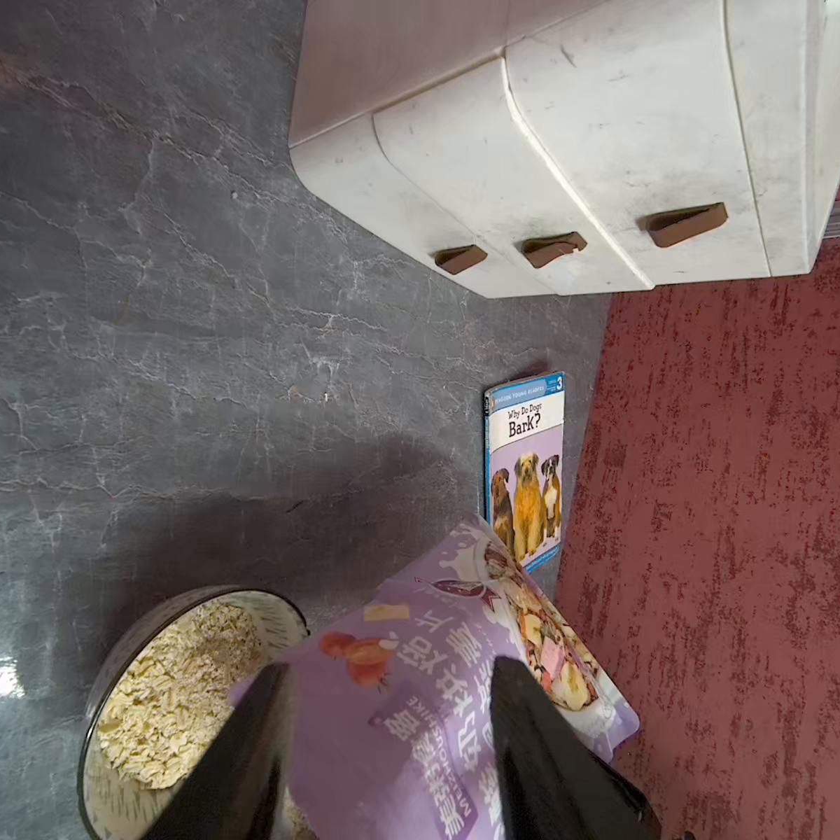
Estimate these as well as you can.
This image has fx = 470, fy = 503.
Query: Is the pouch at x=403, y=698 inside 33 centimeters of the manipulator's finger tips? Answer yes or no.
Result: Yes.
